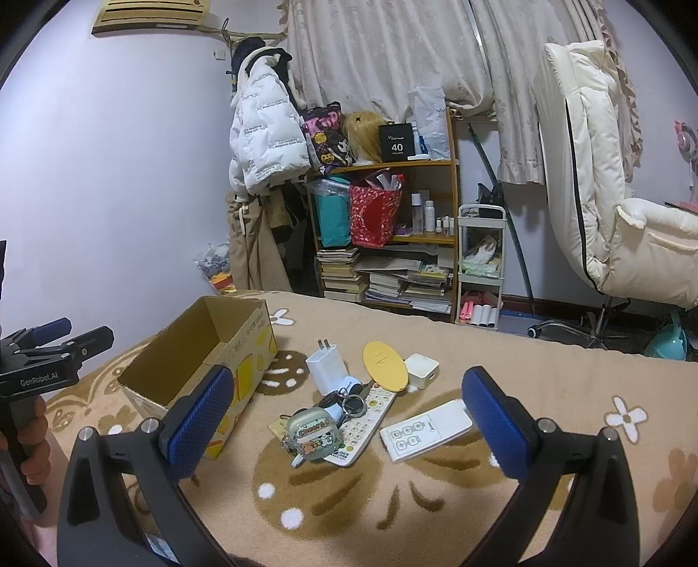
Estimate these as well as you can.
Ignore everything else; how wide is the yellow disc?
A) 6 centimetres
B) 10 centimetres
A)
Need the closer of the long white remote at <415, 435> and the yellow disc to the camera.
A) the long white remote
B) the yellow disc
A)
